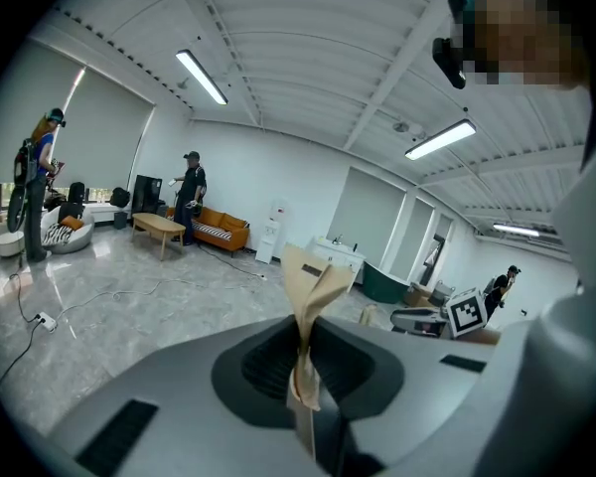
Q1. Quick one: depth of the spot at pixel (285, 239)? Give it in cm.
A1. About 319.3cm from the camera.

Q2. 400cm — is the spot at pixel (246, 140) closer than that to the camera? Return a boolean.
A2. True

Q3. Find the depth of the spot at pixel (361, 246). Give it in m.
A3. The spot at pixel (361, 246) sits about 3.247m away.

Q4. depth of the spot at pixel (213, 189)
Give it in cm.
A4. Depth: 303.7cm.

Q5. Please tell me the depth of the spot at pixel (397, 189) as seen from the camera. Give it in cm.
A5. It's about 303.0cm away.

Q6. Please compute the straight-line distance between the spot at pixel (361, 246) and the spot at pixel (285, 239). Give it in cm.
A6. Around 171.0cm, point to point.

